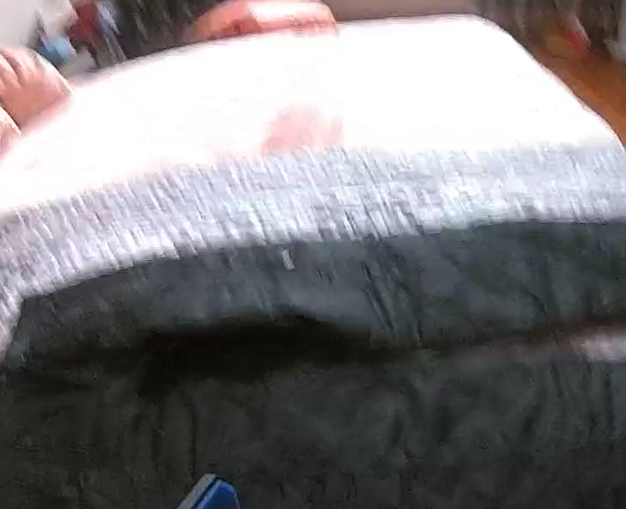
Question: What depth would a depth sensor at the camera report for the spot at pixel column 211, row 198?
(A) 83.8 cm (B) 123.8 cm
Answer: (A)

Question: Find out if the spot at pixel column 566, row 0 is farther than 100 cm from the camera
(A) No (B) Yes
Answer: (B)

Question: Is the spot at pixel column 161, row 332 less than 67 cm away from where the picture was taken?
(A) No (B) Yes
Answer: (B)

